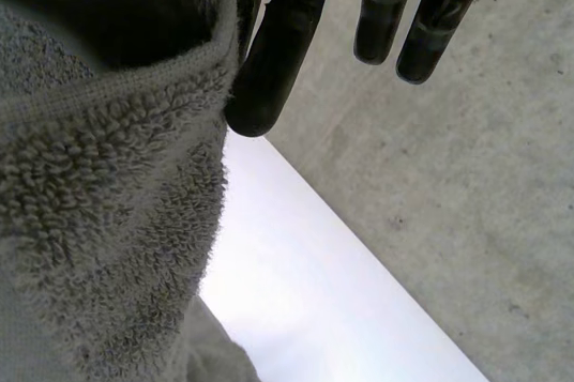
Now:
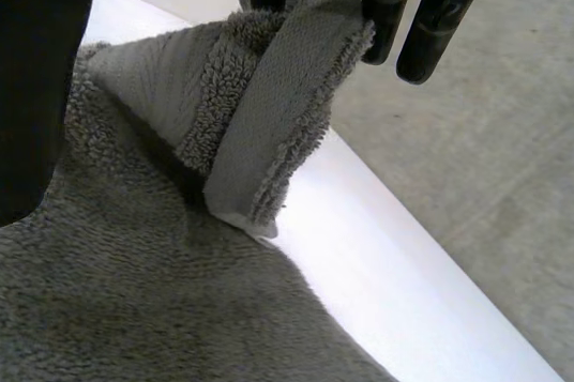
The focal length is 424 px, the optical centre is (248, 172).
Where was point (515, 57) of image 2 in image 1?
[339, 14]
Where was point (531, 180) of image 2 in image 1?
[352, 112]
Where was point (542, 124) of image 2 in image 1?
[357, 68]
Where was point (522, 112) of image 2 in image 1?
[345, 59]
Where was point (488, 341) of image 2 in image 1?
[313, 232]
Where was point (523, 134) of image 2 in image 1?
[346, 76]
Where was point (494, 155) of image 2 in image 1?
[328, 95]
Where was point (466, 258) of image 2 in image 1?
[313, 177]
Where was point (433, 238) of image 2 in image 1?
[290, 165]
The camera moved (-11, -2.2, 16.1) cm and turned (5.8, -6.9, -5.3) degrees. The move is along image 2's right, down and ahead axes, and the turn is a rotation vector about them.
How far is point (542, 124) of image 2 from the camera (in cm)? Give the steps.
In image 1: (357, 68)
Lens distortion: small
With the camera's turn undone = (357, 68) rotated by (-5.8, 6.9, 5.3) degrees = (418, 122)
Shift in x = 418 - 542 = -124 px
Pixels from centre = 418 - 248 = 170 px
Depth = (focal length * move right - pixels from centre * move ahead) / shift = (424 * (-11) - 170 * 16.1) / (-124) = (-4664 - 2737) / (-124) = -7401 / (-124) = 59.7 cm
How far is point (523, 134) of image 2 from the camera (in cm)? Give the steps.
In image 1: (346, 76)
Lens distortion: small
With the camera's turn undone = (346, 76) rotated by (-5.8, 6.9, 5.3) degrees = (406, 130)
Shift in x = 406 - 523 = -117 px
Pixels from centre = 406 - 248 = 158 px
Depth = (focal length * move right - pixels from centre * move ahead) / shift = (424 * (-11) - 158 * 16.1) / (-117) = (-4664 - 2543.8) / (-117) = -7207.8 / (-117) = 61.6 cm
